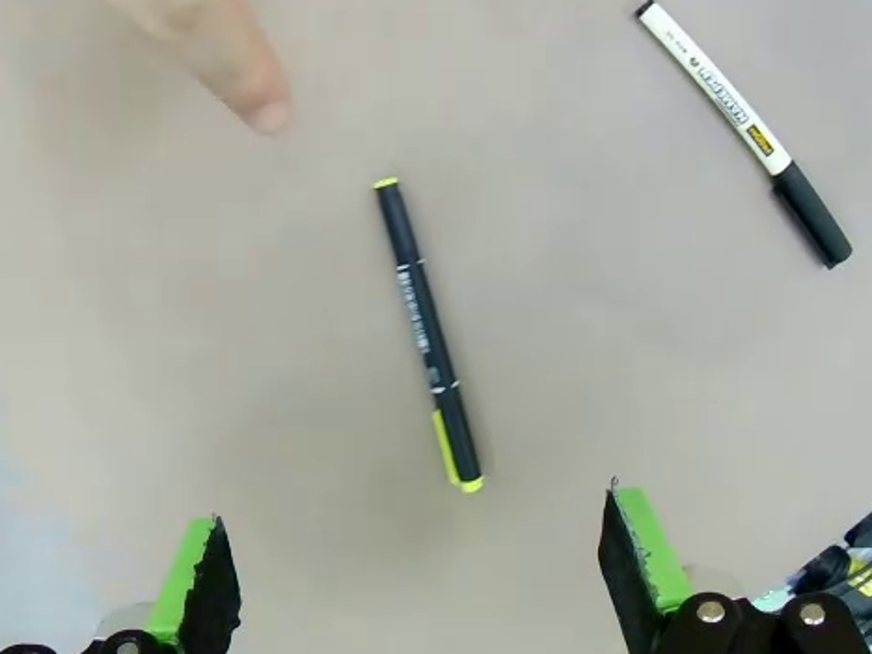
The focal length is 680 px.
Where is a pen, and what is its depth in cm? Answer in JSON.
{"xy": [451, 427], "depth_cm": 27.1}
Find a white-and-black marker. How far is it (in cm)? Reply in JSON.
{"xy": [790, 185], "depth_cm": 23.4}
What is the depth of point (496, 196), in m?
0.260
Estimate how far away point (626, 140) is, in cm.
24.9
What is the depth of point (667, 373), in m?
0.265
